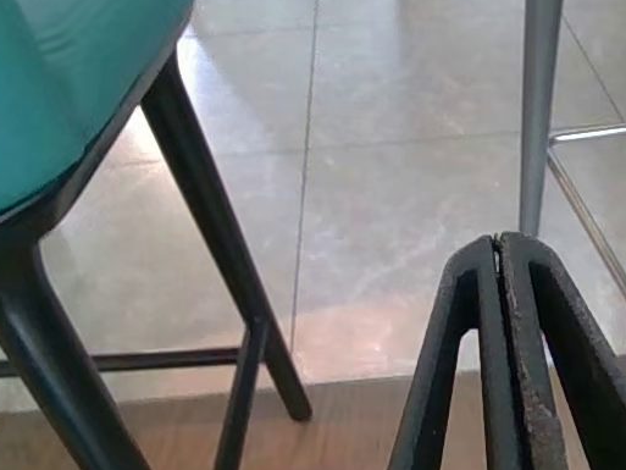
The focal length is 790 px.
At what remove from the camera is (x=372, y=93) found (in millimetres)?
1681

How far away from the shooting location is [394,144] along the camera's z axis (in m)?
1.502

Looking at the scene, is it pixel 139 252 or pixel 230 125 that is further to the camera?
pixel 230 125

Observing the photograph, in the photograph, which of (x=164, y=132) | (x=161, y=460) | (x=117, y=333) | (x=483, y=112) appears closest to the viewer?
(x=164, y=132)

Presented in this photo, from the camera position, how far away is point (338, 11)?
81.32 inches

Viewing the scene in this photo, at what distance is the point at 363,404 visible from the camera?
3.254 ft

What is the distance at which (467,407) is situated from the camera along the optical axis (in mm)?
974

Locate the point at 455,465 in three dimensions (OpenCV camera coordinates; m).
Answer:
(0.172, 0.275, 0.905)

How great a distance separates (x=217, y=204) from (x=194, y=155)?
0.197 feet

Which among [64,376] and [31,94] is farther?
[64,376]

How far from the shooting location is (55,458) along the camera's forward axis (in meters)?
1.004

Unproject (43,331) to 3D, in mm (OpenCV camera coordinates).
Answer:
(-143, 54, 452)

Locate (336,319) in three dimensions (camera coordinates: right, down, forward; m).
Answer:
(0.039, 0.122, 1.128)

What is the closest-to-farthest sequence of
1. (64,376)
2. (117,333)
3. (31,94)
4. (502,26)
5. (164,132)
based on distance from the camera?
(31,94), (64,376), (164,132), (117,333), (502,26)

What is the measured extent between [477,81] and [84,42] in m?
1.355

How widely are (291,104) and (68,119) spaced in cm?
129.7

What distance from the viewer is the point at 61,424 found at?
48.0 centimetres

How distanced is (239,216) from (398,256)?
30.4 cm

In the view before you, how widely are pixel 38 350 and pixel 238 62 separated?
1501mm

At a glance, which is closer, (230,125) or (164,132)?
(164,132)

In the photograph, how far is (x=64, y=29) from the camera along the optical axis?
41.5 cm

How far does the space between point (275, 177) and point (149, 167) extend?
251 millimetres

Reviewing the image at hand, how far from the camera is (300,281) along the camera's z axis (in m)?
1.212
